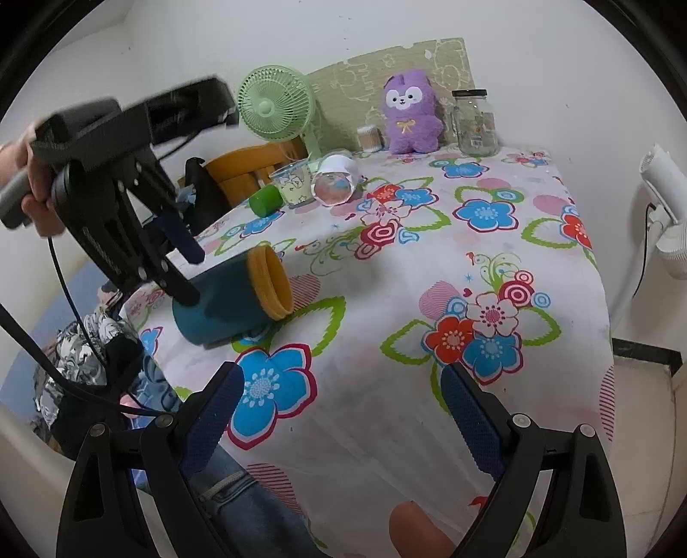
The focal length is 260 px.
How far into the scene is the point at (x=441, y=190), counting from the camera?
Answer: 34.0 cm
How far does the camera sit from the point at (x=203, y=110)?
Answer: 8.7 cm
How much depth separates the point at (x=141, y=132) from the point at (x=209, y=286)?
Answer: 12.4 cm
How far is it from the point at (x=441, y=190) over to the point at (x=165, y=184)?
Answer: 34.3 cm
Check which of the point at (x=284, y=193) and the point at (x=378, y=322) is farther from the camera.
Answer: the point at (x=284, y=193)
